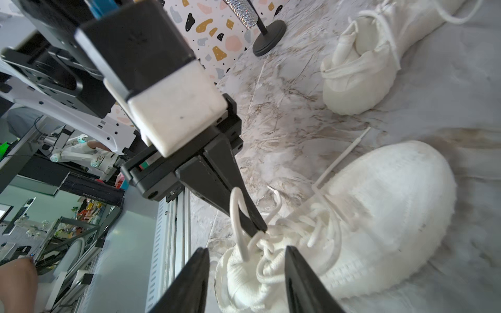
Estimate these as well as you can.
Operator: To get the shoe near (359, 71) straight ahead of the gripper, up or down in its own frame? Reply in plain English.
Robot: In the gripper's own frame, pointing straight at the shoe near (359, 71) requires the gripper to move up.
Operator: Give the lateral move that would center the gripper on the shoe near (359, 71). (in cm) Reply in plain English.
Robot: The lateral offset of the shoe near (359, 71) from the gripper fingertips is 12 cm to the right.
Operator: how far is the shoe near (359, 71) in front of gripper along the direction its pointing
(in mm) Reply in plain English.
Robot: The remaining forward travel before the fingers are even with the shoe near (359, 71) is 150 mm.
